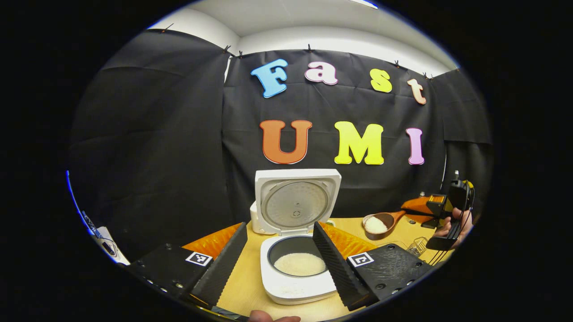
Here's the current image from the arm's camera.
Comparing the rice cooker at (293,250) with point (310,136), the object at greater depth is point (310,136).
The scene depth at point (217,116) is 30.9 inches.
Between point (287,219) and point (220,235), the more distant from the lens is point (287,219).
The camera sees point (382,133) at a depth of 29.4 inches.
Relative to the camera, point (267,73) sits at a depth of 31.8 inches.
The distance from the camera to point (347,201) is 32.7 inches.
